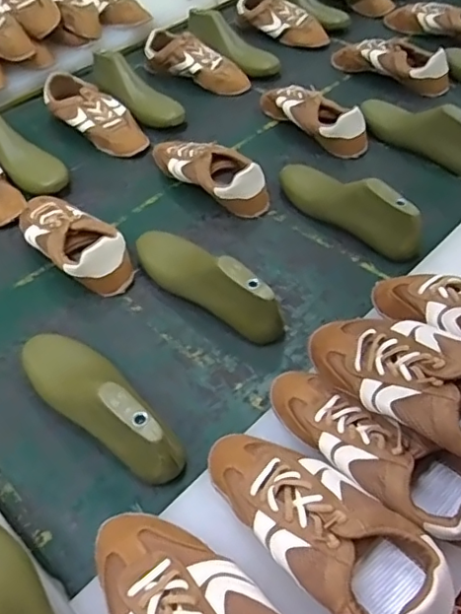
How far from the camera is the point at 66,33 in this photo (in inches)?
46.46

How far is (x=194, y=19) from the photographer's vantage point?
1.21 metres

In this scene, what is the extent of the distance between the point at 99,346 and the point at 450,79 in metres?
0.90

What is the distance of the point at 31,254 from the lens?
86.2 centimetres

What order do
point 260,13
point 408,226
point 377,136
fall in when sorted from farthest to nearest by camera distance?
point 260,13 → point 377,136 → point 408,226

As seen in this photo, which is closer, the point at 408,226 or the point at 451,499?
the point at 451,499

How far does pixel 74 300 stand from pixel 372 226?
1.414ft

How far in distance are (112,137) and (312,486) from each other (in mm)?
743

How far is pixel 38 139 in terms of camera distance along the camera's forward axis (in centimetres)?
109.6

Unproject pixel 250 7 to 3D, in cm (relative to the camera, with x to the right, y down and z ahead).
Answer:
(4.7, -69.0, 129.1)

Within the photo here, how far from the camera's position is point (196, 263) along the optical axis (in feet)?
2.35

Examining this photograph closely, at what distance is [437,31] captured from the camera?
1.23 m

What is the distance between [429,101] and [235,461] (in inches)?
35.87

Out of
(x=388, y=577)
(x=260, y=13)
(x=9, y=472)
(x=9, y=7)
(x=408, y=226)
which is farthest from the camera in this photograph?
(x=260, y=13)

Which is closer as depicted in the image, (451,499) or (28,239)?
(451,499)

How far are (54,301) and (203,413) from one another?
0.915ft

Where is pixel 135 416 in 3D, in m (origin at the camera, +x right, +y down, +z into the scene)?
(-0.095, 0.110, 0.575)

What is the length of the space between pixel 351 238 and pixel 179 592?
0.55 m

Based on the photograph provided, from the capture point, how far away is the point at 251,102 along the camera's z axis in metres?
1.12

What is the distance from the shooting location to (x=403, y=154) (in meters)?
0.95

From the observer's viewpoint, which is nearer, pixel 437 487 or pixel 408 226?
pixel 437 487

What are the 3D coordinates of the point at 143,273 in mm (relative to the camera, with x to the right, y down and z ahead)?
(-124, -49, 814)

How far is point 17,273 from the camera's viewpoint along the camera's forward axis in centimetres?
84.5
